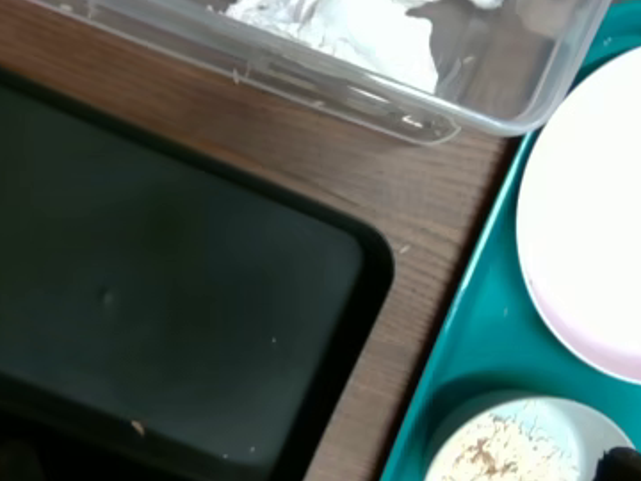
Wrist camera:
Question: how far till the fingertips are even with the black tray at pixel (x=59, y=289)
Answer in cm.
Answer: 20.7

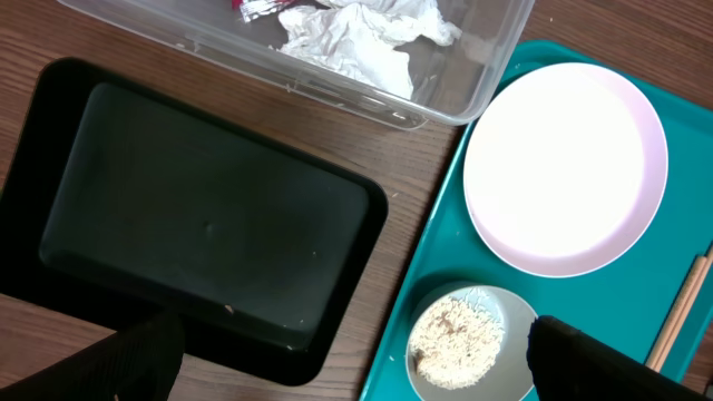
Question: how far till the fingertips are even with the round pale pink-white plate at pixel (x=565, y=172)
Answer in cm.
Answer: 23.8

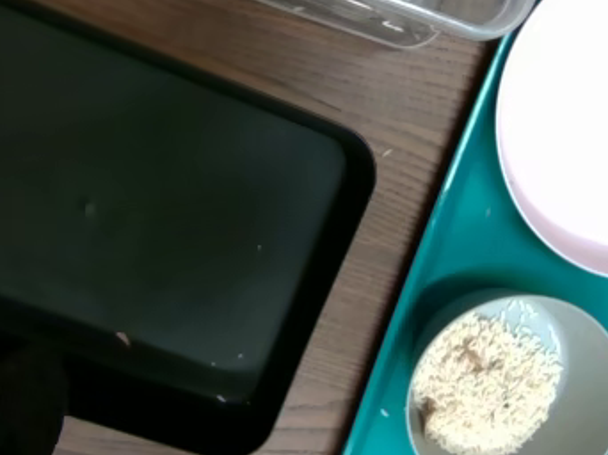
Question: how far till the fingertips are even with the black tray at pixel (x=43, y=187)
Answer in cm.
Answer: 20.1

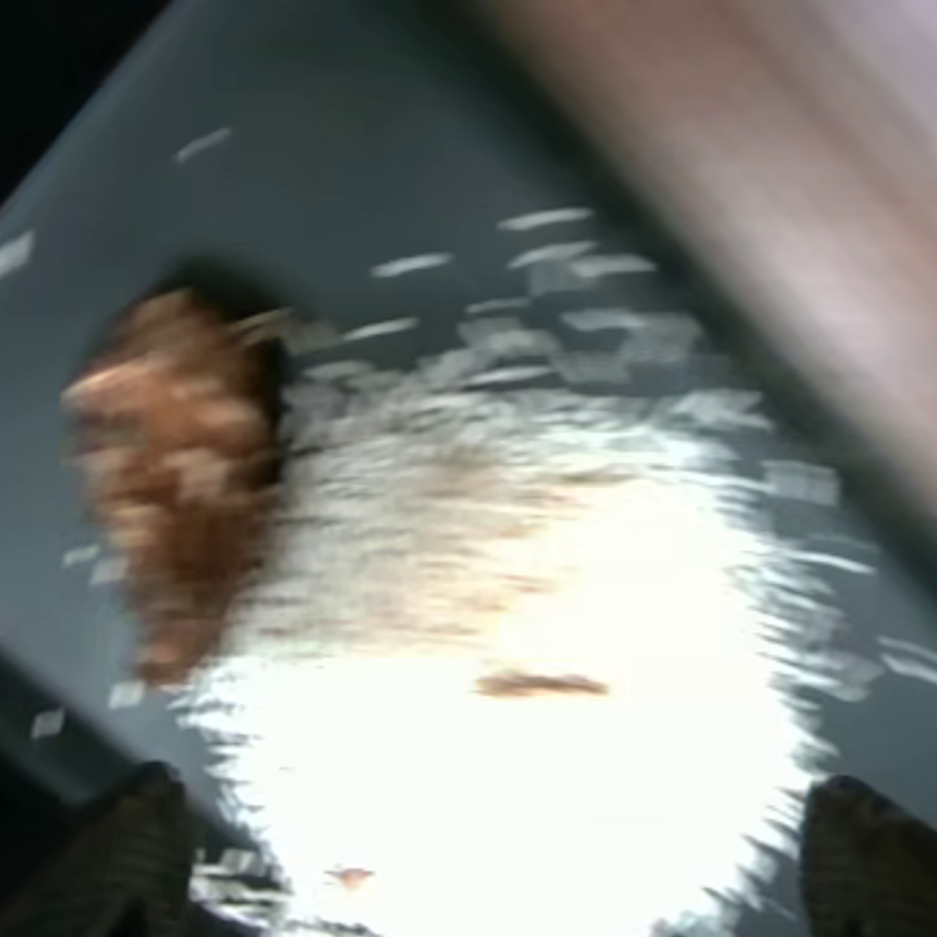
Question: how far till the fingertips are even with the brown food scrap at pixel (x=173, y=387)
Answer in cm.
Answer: 7.5

